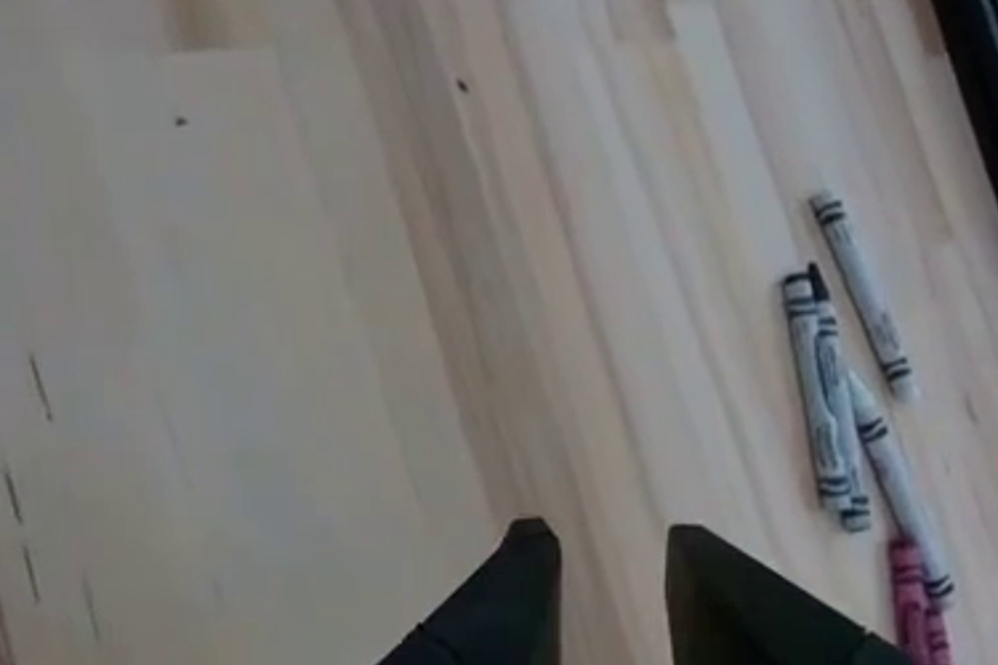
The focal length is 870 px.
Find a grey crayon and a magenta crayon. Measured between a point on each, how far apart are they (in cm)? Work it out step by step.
Grey crayon: at (829, 208), depth ~ 30.5 cm
Magenta crayon: at (911, 602), depth ~ 29.1 cm
Difference across the image ~ 13.7 cm
Depth difference = 30.5 - 29.1 = 1.4 cm
Total distance = sqrt(difference across the image**2 + depth difference**2) = sqrt(13.7**2 + 1.4**2) = 13.8 cm
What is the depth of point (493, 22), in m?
0.252
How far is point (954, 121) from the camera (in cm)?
36.2
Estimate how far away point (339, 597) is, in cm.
20.2
